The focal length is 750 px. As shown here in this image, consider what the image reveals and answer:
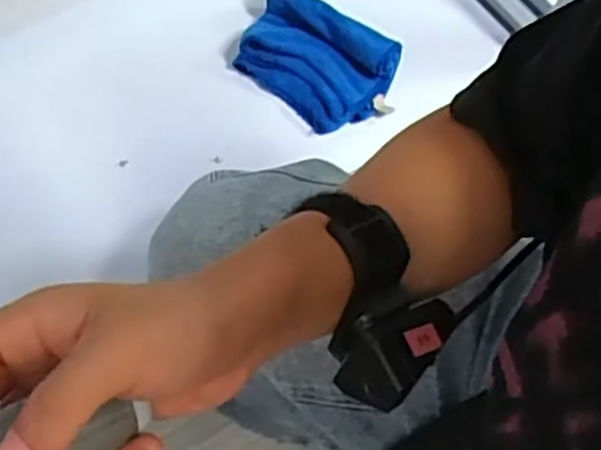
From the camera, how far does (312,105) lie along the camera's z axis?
875mm

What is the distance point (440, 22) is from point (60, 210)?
555 mm

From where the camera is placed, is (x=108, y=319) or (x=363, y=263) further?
(x=363, y=263)

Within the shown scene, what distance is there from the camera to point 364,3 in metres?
1.005

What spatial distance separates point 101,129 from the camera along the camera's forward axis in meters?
0.837

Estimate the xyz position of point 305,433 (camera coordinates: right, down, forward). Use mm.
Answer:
(4, 173, 641)

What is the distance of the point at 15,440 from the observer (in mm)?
255

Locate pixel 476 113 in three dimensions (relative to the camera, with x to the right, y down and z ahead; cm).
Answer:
(9.5, -6.1, 41.0)

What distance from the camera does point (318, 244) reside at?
13.12 inches

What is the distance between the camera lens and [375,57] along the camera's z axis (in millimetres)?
870

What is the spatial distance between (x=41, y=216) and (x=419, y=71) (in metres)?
0.515

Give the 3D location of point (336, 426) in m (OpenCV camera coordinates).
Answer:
(0.027, 0.155, 0.594)

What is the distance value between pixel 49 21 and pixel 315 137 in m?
0.339

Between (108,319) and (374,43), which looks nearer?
(108,319)

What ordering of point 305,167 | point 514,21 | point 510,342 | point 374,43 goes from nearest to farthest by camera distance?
point 510,342
point 305,167
point 374,43
point 514,21

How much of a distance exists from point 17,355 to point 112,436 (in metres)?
0.048

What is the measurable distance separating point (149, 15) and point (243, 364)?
69.5 centimetres

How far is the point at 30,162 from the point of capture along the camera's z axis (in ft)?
2.655

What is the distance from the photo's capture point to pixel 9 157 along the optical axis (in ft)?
2.624

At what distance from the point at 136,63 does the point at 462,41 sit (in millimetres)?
433

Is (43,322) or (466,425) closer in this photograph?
(43,322)

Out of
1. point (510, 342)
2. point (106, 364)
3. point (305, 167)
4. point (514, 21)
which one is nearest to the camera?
point (106, 364)

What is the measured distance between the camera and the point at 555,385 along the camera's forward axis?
36.5cm
